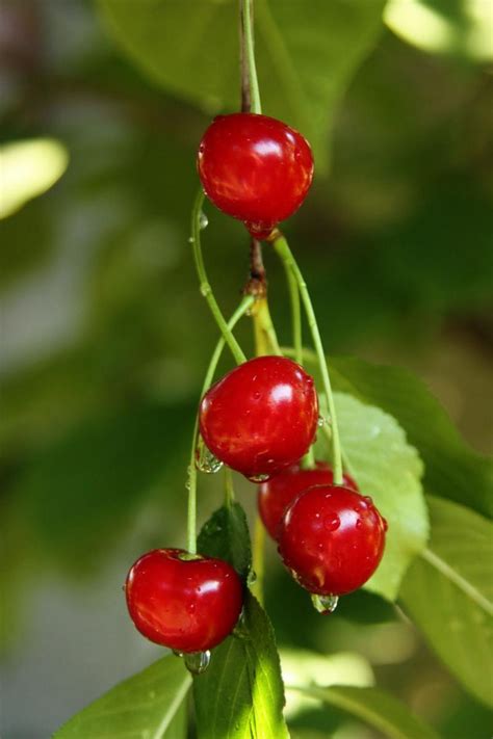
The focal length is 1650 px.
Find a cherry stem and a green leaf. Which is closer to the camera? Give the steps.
Cherry stem: pixel (196, 428), depth ≈ 28.9 cm
Green leaf: pixel (385, 484), depth ≈ 32.8 cm
Comparison: 28.9 < 32.8
Answer: cherry stem
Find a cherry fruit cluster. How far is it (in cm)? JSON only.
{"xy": [258, 429], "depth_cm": 27.2}
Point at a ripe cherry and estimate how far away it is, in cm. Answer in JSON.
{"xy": [255, 169], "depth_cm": 27.2}
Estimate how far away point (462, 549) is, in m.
0.338
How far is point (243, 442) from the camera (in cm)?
27.3
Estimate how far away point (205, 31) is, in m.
0.416
